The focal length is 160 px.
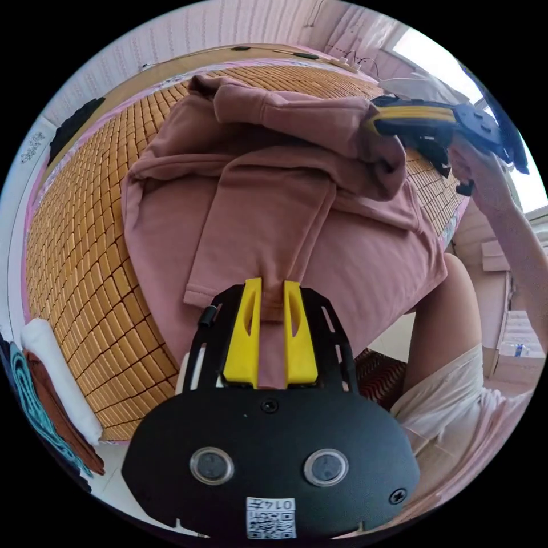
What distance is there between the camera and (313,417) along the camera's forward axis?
4.2 centimetres
